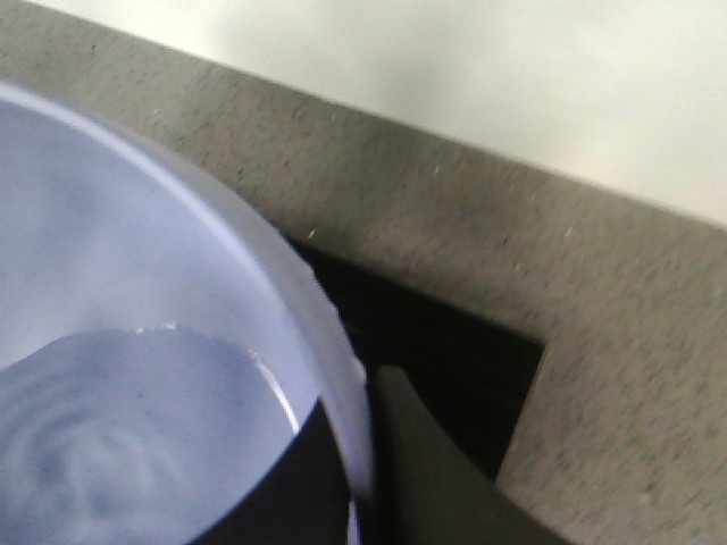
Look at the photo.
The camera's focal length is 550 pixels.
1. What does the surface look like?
It is a speckled grey-brown surface, like a stone countertop.
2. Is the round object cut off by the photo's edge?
Yes, it runs off the left side of the photo.
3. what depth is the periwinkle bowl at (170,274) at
147 millimeters.
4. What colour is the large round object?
Pale periwinkle blue
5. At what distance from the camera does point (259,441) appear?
148 millimeters.
